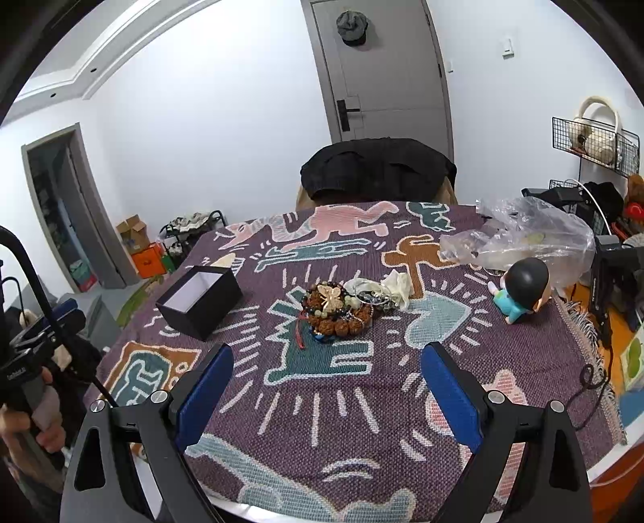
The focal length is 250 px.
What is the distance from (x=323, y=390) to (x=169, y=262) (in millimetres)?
2408

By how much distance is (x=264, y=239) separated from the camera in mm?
600

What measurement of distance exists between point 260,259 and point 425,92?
1.665m

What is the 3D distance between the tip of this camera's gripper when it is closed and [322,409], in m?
0.142

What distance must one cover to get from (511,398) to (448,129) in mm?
1833

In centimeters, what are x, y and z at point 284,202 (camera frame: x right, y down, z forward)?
(-32.6, -58.7, 188.0)

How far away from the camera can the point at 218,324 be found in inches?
14.45

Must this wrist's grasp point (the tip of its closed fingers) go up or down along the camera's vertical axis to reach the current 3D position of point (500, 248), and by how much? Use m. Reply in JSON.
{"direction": "up", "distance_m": 0.078}

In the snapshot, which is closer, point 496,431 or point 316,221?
point 496,431

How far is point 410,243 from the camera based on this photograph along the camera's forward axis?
45.7cm

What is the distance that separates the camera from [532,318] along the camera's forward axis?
24.6 centimetres

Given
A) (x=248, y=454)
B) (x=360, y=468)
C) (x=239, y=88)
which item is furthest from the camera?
(x=239, y=88)

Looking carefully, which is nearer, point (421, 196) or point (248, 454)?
point (248, 454)

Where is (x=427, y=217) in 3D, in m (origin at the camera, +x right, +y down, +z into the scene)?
(0.232, -0.135, 0.521)

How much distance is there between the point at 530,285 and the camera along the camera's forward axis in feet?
0.690

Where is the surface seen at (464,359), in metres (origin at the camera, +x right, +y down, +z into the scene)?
(0.156, 0.092, 0.236)

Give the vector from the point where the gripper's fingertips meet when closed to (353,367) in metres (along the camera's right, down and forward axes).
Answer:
(0.030, 0.064, 0.134)

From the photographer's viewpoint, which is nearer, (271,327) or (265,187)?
(271,327)

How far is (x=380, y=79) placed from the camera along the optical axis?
4.103ft

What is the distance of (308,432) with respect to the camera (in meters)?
0.210

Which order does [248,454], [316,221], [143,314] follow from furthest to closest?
[316,221], [143,314], [248,454]

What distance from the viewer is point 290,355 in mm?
298

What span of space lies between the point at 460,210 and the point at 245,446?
60.6 cm

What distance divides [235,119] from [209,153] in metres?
0.358

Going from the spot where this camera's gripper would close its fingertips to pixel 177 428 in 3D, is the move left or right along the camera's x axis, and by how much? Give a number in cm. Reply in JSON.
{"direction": "left", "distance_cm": 4.8}

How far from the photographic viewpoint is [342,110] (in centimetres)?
141.6

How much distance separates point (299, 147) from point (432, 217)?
1.424 m
